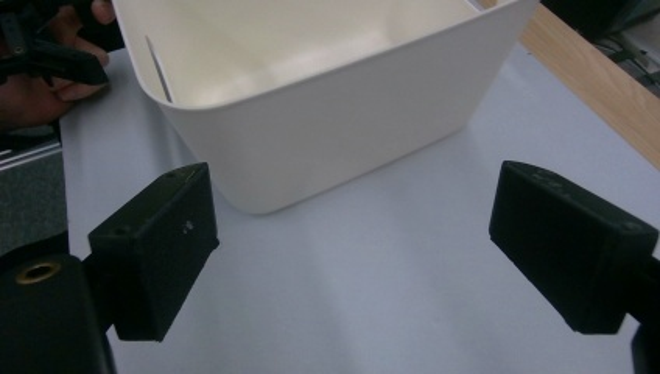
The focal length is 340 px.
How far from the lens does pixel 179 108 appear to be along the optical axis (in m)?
0.16

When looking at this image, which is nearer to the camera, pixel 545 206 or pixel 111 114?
pixel 545 206

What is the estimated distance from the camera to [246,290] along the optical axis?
25.9cm

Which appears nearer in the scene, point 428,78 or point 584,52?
point 428,78

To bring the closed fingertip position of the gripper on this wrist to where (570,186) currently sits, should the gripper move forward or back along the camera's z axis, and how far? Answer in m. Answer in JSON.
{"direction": "back", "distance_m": 0.030}

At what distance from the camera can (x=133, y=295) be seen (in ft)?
0.22

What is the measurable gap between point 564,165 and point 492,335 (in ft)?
0.56

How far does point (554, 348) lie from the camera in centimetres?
23.5

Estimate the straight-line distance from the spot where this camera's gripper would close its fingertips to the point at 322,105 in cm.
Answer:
9.3

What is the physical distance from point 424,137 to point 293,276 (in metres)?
0.16

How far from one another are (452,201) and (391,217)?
55 mm

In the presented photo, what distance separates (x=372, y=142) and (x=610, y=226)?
19.2 centimetres

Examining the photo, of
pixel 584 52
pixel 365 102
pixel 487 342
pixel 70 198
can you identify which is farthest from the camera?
pixel 584 52

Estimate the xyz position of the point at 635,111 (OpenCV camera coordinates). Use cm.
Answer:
(32.4, -8.0, 35.6)

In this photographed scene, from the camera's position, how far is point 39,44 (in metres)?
0.23

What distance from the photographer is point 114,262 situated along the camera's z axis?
0.213 feet

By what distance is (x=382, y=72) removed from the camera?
187 mm

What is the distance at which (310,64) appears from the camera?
1.199 ft

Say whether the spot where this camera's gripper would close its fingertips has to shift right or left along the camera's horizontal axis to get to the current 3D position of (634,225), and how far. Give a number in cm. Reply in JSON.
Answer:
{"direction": "right", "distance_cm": 5.0}

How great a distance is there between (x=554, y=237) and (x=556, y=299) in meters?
0.01

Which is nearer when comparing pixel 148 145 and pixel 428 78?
pixel 428 78

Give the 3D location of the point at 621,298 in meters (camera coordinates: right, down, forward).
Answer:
(0.061, 0.023, 0.070)

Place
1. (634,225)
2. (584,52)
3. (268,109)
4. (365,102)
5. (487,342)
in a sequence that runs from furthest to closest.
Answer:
1. (584,52)
2. (487,342)
3. (365,102)
4. (268,109)
5. (634,225)

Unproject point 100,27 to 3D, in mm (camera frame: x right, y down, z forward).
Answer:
(-216, -150, 316)

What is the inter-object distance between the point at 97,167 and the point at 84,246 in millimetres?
82

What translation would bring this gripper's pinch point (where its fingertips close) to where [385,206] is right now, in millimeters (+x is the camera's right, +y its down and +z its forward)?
(39, 10, 179)

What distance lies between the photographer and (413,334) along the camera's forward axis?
0.24 meters
